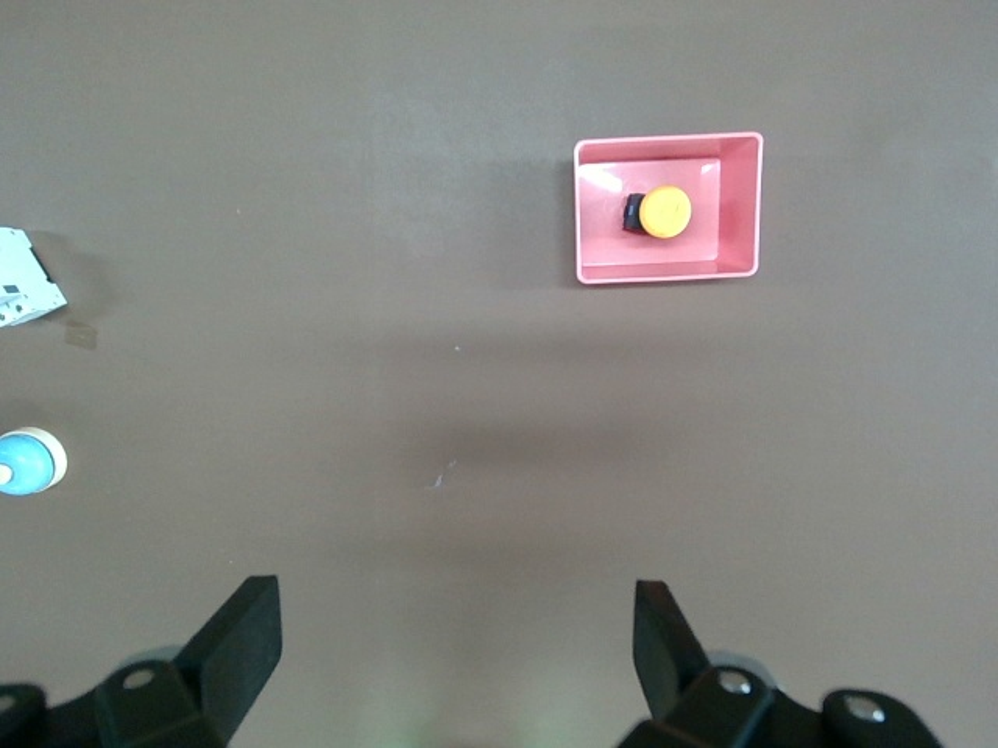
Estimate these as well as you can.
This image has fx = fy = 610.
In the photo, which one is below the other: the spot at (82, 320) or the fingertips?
the fingertips

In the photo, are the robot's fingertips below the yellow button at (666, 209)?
yes

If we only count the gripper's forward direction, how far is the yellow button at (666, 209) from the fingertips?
31.1 cm

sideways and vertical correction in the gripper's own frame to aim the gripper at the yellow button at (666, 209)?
right 13.8 cm; up 15.1 cm

